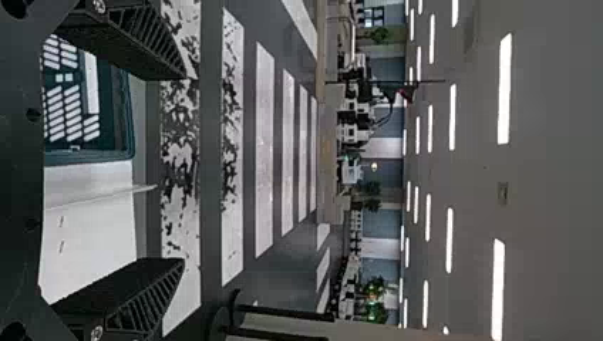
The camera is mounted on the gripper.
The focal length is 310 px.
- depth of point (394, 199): 44.1 ft
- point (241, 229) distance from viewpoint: 9.4 ft
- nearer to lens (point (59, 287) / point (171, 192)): point (59, 287)
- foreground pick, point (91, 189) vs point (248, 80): point (91, 189)
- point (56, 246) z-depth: 1.4 ft
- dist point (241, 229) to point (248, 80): 4.6 ft
